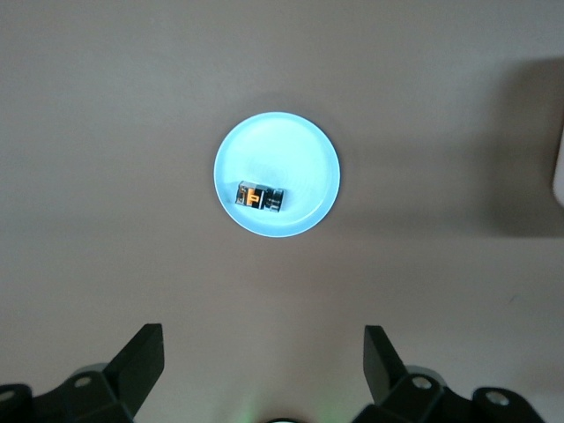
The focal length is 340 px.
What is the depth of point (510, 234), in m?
0.530
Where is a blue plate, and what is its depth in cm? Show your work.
Pixel: (275, 150)
Edge pixels: (214, 174), (339, 174)
Apparent size = 339 - 214 = 125 px
True size ≈ 18.4 cm
Depth = focal length × true size / apparent size = 340 × 18.4 / 125 = 50.0 cm
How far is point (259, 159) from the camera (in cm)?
51.3
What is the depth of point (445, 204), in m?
0.521
